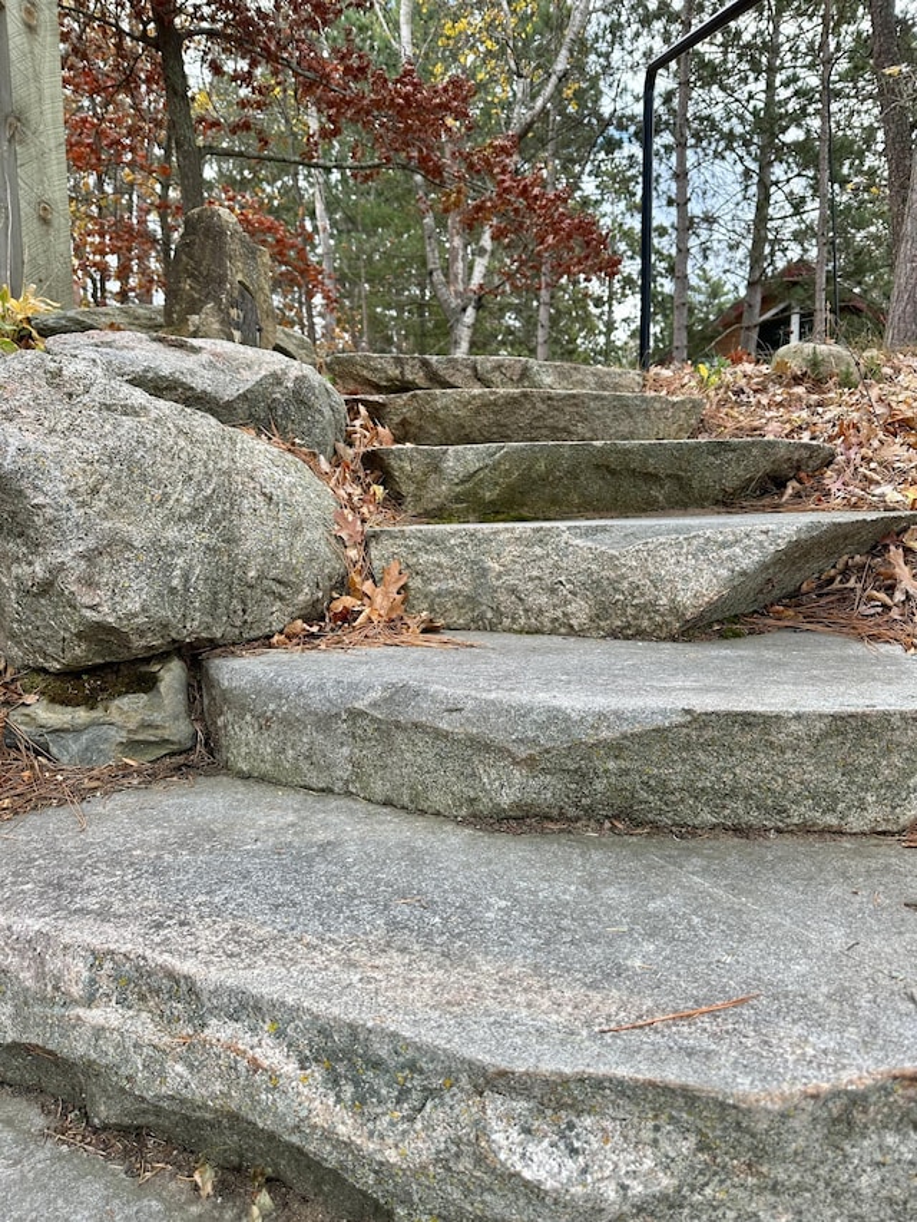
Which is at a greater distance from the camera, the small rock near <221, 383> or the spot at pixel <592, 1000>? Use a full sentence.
For the small rock near <221, 383> versus the spot at pixel <592, 1000>, the deeper object is the small rock near <221, 383>.
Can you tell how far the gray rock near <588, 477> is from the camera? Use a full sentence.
By my estimate, the gray rock near <588, 477> is 2.16 meters from the camera.
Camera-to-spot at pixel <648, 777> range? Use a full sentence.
Looking through the camera, the spot at pixel <648, 777> is about 1.31 meters away.
